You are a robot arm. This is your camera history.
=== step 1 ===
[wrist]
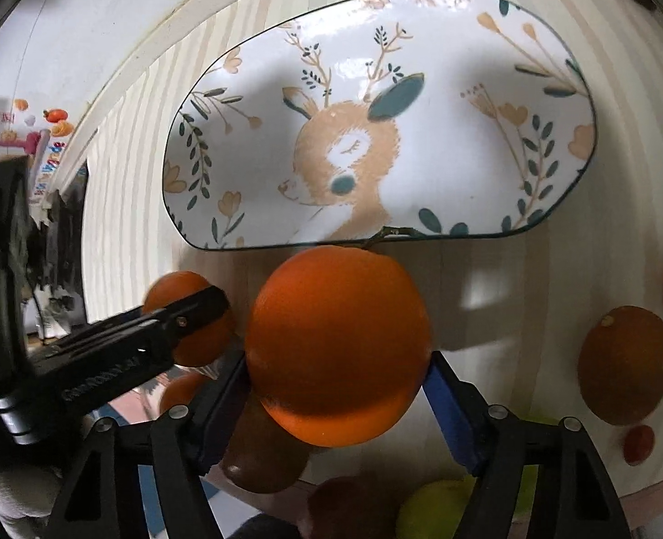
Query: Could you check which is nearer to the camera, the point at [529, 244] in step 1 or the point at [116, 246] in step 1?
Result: The point at [529, 244] in step 1
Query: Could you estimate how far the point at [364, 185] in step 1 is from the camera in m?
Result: About 0.139 metres
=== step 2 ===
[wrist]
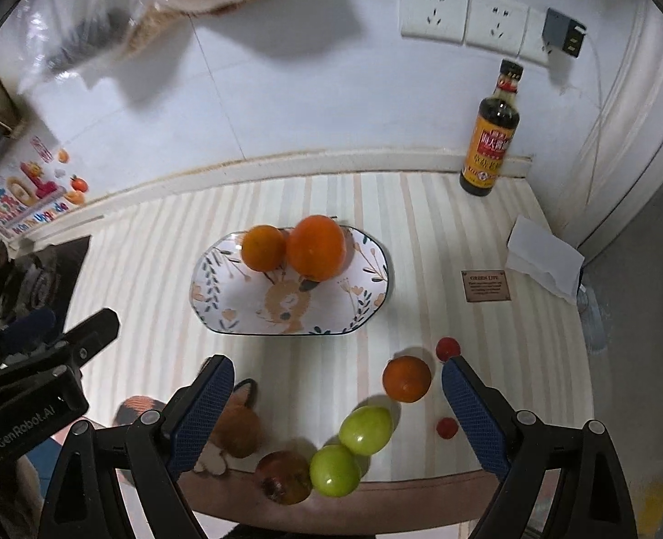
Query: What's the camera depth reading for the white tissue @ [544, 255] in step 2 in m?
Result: About 0.350 metres
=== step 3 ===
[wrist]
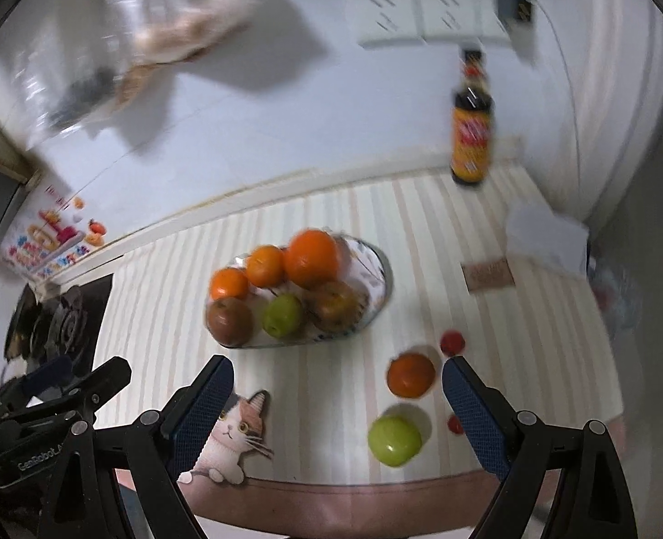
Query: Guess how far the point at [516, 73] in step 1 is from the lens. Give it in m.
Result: About 0.097 metres
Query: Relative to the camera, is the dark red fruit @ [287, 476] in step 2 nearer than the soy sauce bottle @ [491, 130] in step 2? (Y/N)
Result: Y
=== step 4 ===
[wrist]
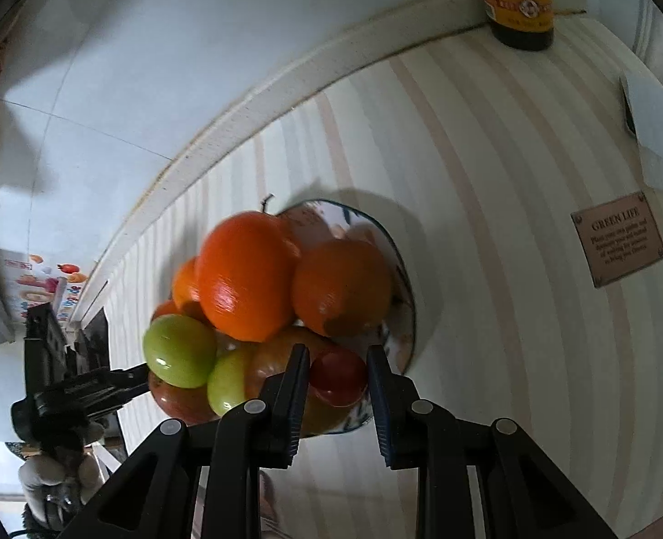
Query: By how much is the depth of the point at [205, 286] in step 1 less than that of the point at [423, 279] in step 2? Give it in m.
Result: 0.223 metres
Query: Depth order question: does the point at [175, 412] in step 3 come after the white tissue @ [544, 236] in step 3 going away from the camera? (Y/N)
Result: N
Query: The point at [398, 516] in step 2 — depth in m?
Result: About 0.235 metres
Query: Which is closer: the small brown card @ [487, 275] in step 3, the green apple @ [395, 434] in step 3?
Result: The green apple
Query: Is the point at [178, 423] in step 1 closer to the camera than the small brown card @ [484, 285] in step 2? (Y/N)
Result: Y
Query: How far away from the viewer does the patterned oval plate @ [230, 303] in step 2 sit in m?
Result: About 0.382 metres
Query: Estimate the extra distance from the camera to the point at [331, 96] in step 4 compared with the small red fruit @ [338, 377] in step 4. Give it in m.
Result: About 0.133 metres
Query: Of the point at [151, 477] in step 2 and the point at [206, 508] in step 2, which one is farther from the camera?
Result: The point at [206, 508] in step 2
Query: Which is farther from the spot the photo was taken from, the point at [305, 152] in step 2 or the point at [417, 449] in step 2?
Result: The point at [305, 152] in step 2
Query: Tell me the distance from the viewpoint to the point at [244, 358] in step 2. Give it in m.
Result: About 0.351 metres
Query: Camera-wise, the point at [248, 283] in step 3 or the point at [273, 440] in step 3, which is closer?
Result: The point at [273, 440] in step 3
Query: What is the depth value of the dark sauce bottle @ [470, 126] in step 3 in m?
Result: About 0.339 metres
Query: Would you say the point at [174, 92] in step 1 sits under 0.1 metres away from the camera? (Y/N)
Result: N
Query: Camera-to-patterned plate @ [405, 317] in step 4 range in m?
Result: About 0.148 metres
